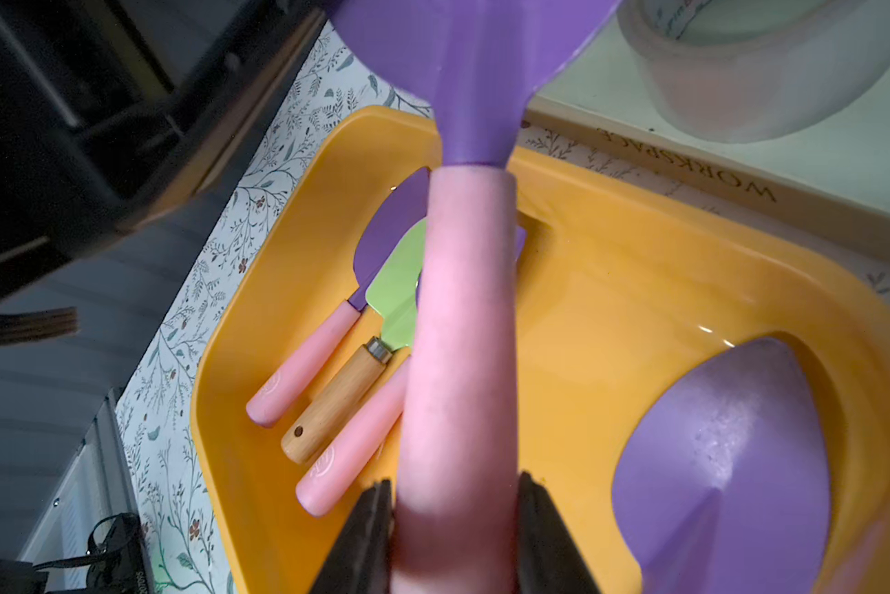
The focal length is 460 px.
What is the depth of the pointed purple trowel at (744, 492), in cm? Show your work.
Physical size ≈ 8.0 cm
Edges: (616, 523), (829, 472)
Size in the image = √((829 - 616)² + (523 - 472)²) = 219 px
Distance = focal length × physical size / size in the image = 460 × 8.0 / 219 = 16.8 cm
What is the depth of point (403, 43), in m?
0.097
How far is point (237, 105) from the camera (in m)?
0.083
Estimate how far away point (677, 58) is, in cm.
17.9
